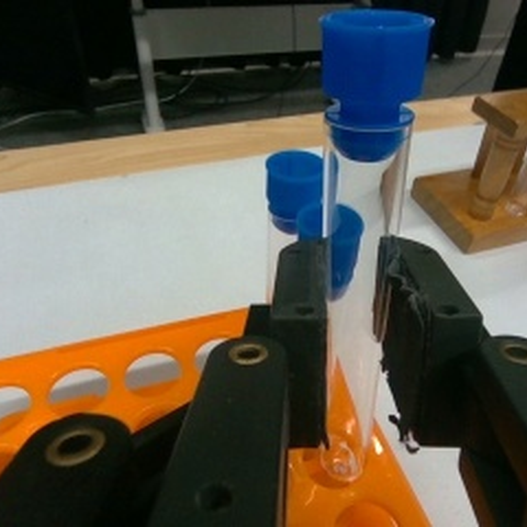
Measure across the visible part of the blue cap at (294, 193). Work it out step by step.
Actual span ≈ 2.3 cm
Endpoints: (294, 150), (294, 231)
Span in the image = 231 - 150 = 81 px
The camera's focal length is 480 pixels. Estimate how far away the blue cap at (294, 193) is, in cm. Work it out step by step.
Distance = focal length * actual span / span in the image = 480 * 2.3 / 81 = 13.6 cm
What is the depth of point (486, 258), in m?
0.29
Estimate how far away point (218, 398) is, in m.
0.06
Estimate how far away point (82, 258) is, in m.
0.26
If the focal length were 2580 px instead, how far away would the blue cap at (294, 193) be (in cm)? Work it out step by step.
Distance = focal length * actual span / span in the image = 2580 * 2.3 / 81 = 73.3 cm
